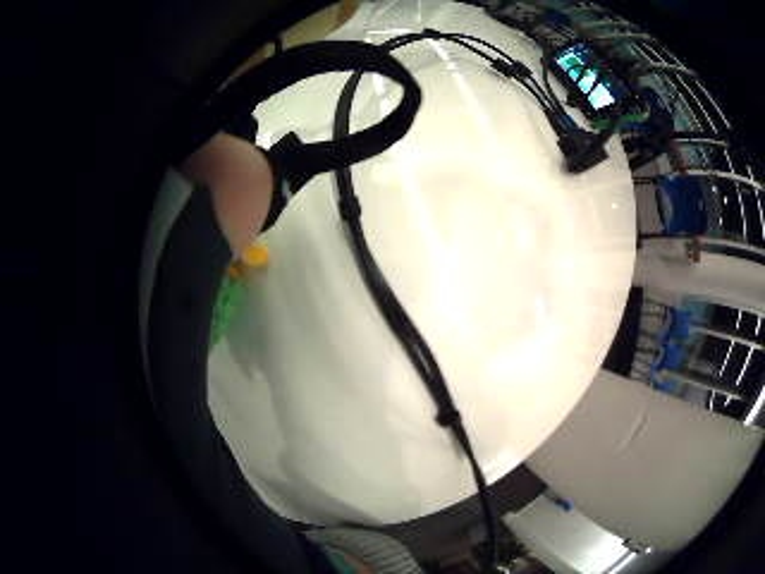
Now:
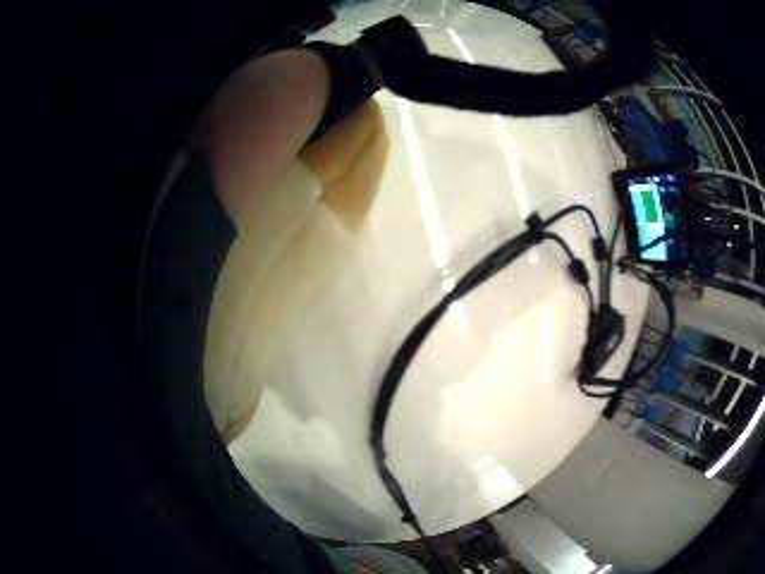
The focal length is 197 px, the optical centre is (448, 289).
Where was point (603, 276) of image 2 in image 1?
[549, 101]
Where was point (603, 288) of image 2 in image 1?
[553, 107]
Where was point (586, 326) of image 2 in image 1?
[544, 122]
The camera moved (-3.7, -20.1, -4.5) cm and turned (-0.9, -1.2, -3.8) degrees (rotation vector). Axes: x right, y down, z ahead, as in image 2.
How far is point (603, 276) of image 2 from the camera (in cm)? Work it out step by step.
In image 1: (549, 101)
Lens distortion: too large to triangulate
Depth ≈ 17.5 cm
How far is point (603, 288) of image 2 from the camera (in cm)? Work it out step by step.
In image 1: (553, 107)
Lens distortion: too large to triangulate
Depth ≈ 17.5 cm
